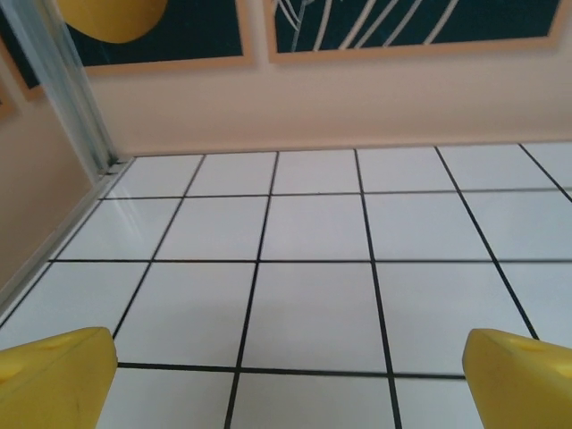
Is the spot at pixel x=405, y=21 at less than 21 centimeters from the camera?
No.

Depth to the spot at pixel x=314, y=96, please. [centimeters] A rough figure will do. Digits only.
46

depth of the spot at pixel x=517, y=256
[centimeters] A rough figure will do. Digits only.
29

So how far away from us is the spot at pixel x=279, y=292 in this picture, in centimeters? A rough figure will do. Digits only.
28

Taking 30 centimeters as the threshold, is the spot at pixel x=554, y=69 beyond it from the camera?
Yes.

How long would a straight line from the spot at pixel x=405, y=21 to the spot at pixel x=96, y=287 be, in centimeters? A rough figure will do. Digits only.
42

